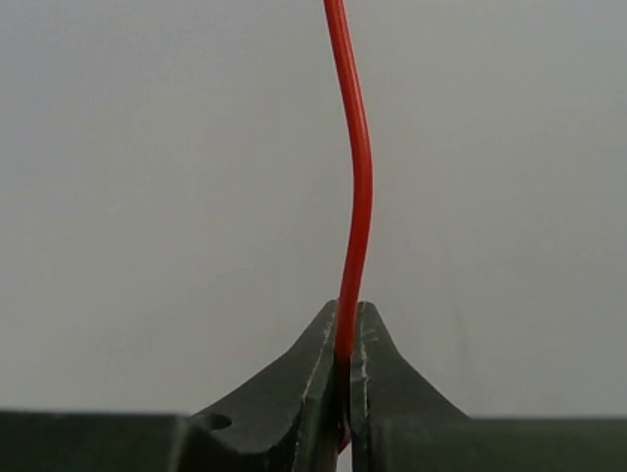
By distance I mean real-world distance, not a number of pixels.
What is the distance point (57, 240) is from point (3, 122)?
0.05 m

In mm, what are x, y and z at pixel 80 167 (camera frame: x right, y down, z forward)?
(-82, -24, 217)

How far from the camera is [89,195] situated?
0.713 feet

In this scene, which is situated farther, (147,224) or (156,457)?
(147,224)

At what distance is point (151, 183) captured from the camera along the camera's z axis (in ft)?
0.68

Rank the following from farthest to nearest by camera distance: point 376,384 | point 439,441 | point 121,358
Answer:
point 121,358 > point 376,384 > point 439,441

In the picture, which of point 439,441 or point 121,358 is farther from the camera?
point 121,358

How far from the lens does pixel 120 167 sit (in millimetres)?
211

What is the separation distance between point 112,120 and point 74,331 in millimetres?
80

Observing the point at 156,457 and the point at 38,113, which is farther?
the point at 38,113

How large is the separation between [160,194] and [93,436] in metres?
0.18

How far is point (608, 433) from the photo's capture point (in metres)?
0.03

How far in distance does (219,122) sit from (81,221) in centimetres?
6.5

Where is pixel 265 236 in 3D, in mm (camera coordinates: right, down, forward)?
(-16, 0, 198)

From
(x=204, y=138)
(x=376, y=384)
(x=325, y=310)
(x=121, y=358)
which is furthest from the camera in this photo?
(x=121, y=358)

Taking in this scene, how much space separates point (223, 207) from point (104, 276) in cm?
5.4

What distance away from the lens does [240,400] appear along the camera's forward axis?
85 mm

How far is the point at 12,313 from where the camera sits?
0.776 feet

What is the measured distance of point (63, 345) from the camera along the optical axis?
230 mm

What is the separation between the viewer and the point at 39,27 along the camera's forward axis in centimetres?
21.7

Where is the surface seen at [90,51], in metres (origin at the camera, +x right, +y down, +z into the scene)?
(-0.076, -0.063, 0.211)

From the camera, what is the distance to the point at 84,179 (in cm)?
21.7

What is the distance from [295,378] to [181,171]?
12.5 cm
